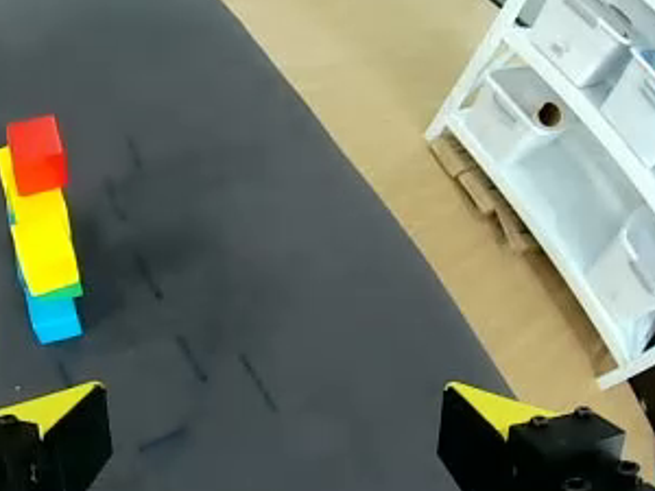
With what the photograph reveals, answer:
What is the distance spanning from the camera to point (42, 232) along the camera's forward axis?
210 mm

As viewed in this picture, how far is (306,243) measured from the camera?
37.1 cm

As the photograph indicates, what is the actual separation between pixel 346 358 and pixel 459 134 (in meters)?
1.397

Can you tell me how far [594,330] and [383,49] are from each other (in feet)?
4.738

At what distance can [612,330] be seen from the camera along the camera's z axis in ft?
4.158

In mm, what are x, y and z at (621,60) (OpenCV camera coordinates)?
(860, -520, 1058)

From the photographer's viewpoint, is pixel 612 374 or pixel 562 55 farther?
pixel 612 374

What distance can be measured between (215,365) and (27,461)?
24.2 centimetres

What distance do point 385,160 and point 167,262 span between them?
50.52 inches

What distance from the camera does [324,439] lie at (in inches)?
11.51

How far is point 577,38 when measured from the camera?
42.24 inches

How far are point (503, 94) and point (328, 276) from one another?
48.70 inches

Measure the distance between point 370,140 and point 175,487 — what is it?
56.22 inches

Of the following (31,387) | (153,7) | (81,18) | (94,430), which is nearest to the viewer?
(94,430)

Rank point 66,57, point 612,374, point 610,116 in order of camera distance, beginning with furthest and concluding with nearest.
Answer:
point 612,374 → point 610,116 → point 66,57

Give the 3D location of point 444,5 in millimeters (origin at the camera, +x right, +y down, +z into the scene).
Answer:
(714, -1406, 2406)

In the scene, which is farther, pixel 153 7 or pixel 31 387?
pixel 153 7

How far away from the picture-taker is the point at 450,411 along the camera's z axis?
0.105 m

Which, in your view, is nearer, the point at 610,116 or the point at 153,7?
the point at 153,7

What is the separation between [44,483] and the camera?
0.062 meters

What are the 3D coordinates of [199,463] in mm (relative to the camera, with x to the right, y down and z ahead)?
(-77, 137, 257)

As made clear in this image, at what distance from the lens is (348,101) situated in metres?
1.632

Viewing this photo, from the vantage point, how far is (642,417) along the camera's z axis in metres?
1.308
